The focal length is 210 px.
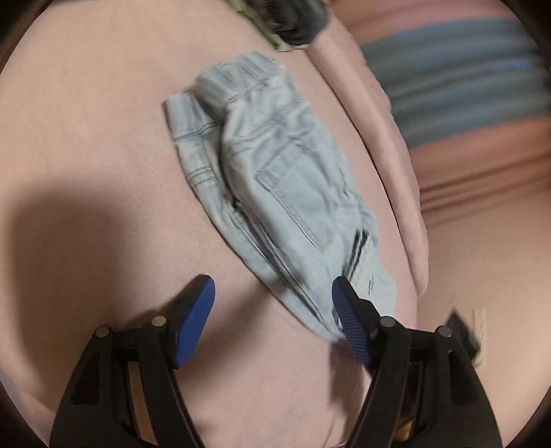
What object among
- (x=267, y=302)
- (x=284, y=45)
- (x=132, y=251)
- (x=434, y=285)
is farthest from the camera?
(x=434, y=285)

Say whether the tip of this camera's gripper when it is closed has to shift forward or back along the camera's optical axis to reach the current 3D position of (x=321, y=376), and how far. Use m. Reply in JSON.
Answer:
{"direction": "forward", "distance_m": 0.045}

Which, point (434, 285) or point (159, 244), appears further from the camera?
point (434, 285)

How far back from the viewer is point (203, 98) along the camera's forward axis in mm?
117

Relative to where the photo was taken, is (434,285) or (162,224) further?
(434,285)

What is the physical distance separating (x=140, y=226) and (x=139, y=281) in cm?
2.7

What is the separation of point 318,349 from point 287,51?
0.48m

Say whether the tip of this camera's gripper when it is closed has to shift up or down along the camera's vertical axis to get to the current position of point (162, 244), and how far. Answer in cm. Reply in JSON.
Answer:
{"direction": "up", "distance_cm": 2.5}

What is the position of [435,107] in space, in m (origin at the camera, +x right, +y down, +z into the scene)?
(0.939, -0.696, 0.825)

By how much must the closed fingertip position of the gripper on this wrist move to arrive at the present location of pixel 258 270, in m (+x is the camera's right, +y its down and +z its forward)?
(-0.012, -0.004, 0.012)

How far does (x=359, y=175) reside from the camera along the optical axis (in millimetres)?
422

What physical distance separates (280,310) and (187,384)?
0.294 ft

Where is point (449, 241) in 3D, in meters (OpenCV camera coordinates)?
(1.328, 0.119, 1.208)

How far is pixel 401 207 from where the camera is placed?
0.63 meters

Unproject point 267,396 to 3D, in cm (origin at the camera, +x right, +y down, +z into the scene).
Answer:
(-0.6, 12.9, 12.1)

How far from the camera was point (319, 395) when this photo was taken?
16.7cm

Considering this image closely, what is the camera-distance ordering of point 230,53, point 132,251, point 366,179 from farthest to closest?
point 366,179 → point 230,53 → point 132,251

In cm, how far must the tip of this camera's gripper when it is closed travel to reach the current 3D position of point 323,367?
13.6

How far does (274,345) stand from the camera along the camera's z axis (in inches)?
5.55

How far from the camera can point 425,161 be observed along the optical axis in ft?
3.70

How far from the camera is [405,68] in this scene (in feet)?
2.50

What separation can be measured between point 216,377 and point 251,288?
0.07 meters

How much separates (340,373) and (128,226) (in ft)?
0.87

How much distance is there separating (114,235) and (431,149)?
1.55 metres

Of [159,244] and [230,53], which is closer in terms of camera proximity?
[159,244]

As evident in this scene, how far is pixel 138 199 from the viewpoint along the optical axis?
92mm

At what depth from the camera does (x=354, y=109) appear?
0.48 meters
